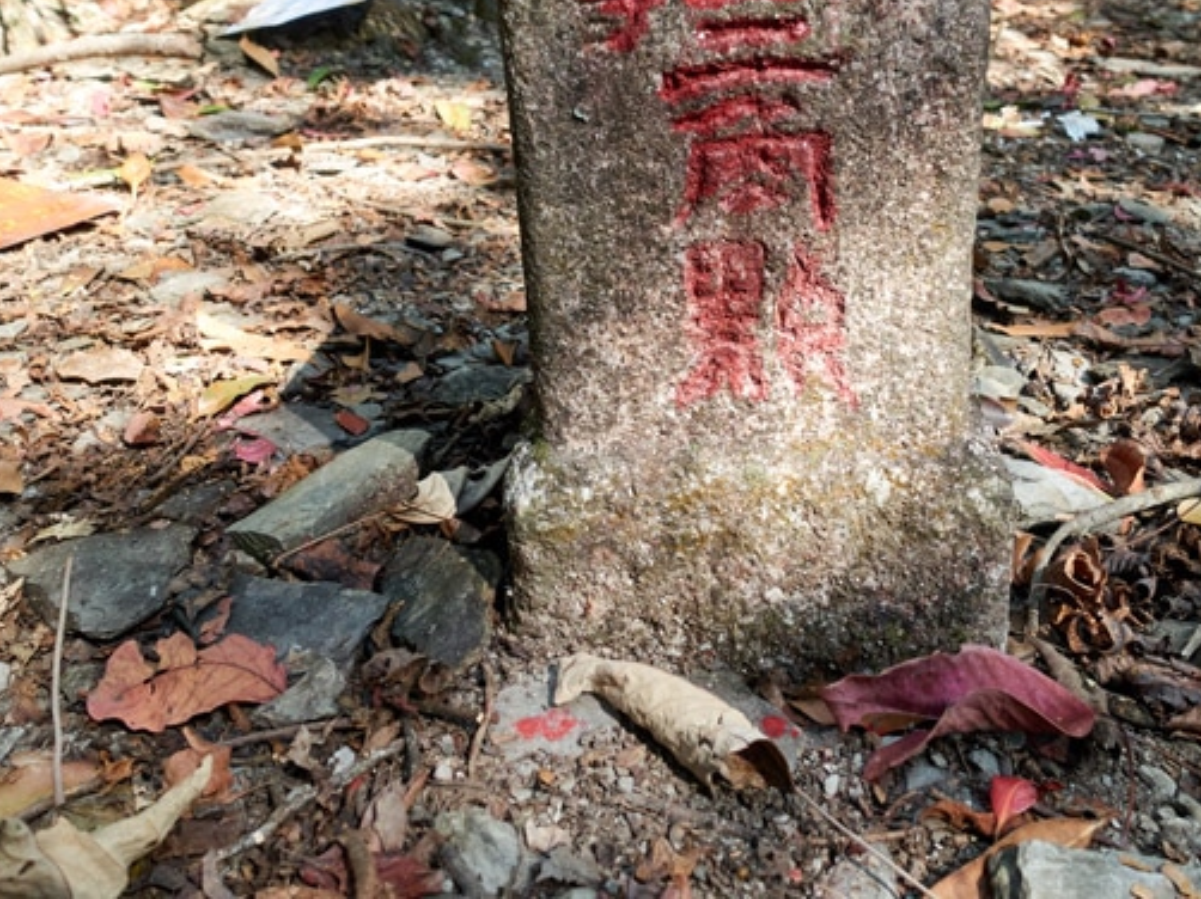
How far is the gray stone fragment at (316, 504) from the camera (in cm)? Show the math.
Edge pixels: (230, 537), (430, 437)
Real size: about 9.0 cm
Apparent size = sqrt((430 - 230)^2 + (537 - 437)^2) = 224 px
Focal length: about 1130 px
Distance = focal length * real size / apparent size = 1130 * 9.0 / 224 = 45.4 cm
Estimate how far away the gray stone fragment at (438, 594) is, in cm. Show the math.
Edge pixels: (438, 537), (438, 664)
Real size: about 4.6 cm
Apparent size = 664 - 537 = 127 px
Distance = focal length * real size / apparent size = 1130 * 4.6 / 127 = 40.9 cm
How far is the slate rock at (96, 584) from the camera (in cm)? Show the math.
Edge pixels: (18, 573), (195, 531)
Real size: about 6.7 cm
Apparent size = sqrt((195 - 18)^2 + (573 - 531)^2) = 182 px
Distance = focal length * real size / apparent size = 1130 * 6.7 / 182 = 41.6 cm
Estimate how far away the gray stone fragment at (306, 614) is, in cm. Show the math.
Edge pixels: (230, 593), (386, 612)
Real size: about 5.6 cm
Apparent size = sqrt((386 - 230)^2 + (612 - 593)^2) = 157 px
Distance = focal length * real size / apparent size = 1130 * 5.6 / 157 = 40.3 cm
